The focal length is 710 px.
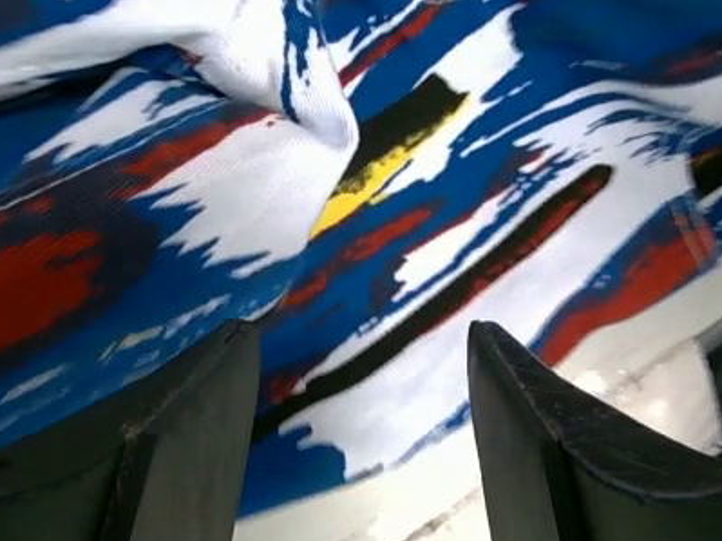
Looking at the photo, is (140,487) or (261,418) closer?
(140,487)

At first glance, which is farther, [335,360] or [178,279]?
[335,360]

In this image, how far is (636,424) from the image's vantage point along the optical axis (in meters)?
0.088

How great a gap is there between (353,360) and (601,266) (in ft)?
0.330

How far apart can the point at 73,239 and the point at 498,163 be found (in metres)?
0.140

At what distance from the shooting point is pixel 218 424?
0.114 meters

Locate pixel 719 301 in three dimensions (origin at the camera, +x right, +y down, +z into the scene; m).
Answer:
(0.165, 0.014, 0.317)

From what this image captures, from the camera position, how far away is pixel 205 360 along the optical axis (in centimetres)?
11.7

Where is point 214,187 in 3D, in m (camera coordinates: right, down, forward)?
(-0.039, -0.022, 0.190)

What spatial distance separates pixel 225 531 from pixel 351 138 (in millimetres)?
118

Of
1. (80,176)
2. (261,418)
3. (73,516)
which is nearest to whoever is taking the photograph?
(73,516)

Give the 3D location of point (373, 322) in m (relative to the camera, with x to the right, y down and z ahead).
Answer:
(0.005, 0.018, 0.240)

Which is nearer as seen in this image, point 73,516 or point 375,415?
point 73,516

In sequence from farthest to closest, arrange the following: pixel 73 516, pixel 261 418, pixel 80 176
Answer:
pixel 261 418 > pixel 80 176 > pixel 73 516

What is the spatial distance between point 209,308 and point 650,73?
159 millimetres

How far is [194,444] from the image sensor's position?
0.101 metres

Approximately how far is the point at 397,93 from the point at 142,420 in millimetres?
155

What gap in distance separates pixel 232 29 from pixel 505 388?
0.125 meters

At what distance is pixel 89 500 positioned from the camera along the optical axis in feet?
0.220

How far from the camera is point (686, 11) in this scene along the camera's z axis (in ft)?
0.708

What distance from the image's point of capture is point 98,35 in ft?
0.568

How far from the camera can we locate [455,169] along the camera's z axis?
0.788ft

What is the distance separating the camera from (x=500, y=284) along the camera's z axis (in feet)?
0.822
